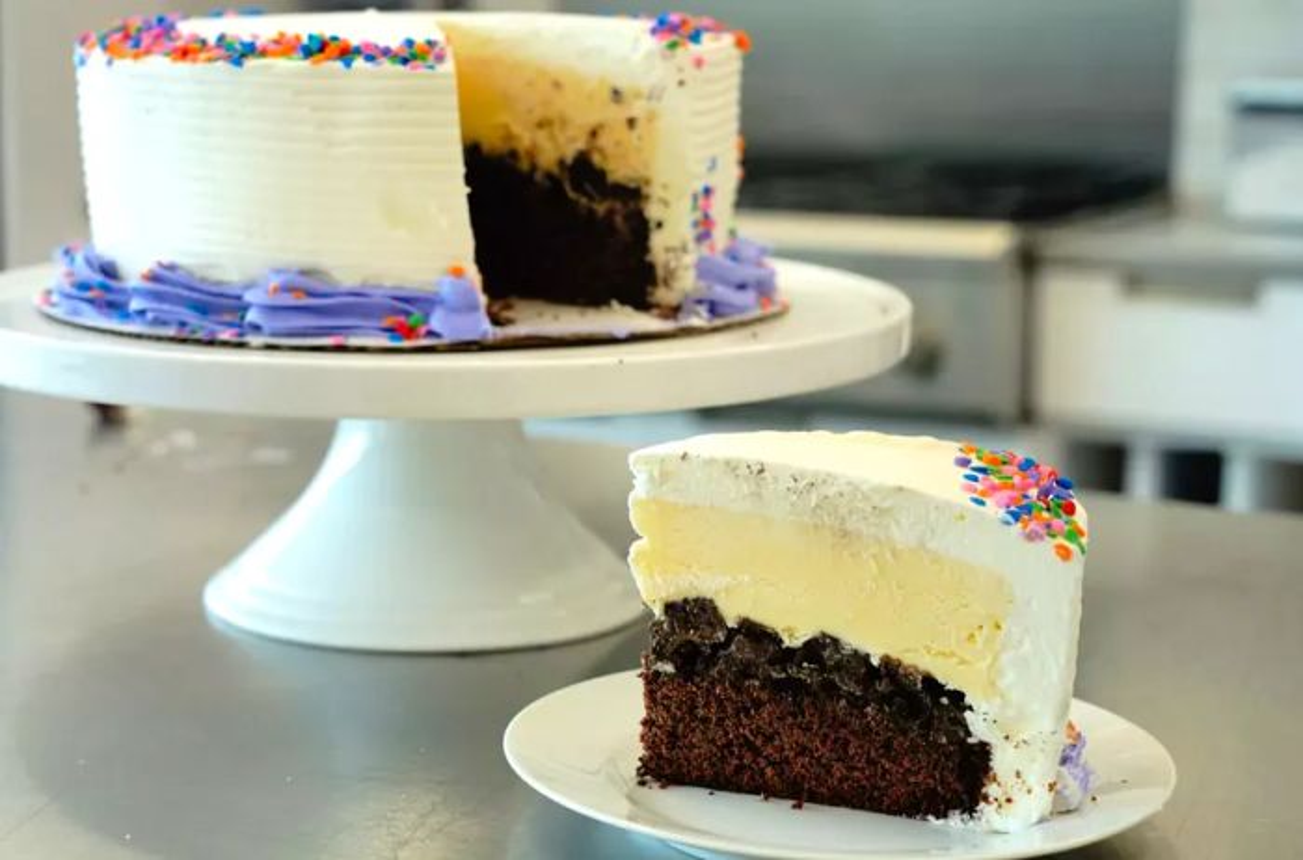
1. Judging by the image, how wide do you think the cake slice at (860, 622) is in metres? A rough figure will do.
0.10 metres
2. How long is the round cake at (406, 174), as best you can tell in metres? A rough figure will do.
0.21 metres
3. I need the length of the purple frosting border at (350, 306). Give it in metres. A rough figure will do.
0.23 metres
